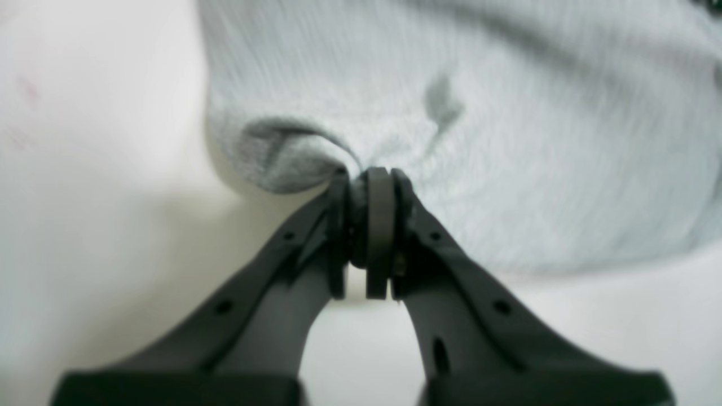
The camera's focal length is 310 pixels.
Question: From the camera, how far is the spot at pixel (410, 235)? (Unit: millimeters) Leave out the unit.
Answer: 91

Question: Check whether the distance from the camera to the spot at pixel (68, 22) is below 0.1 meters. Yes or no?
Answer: No

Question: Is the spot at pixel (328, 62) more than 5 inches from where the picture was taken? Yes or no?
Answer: Yes

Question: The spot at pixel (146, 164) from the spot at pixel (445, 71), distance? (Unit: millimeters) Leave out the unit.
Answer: 192

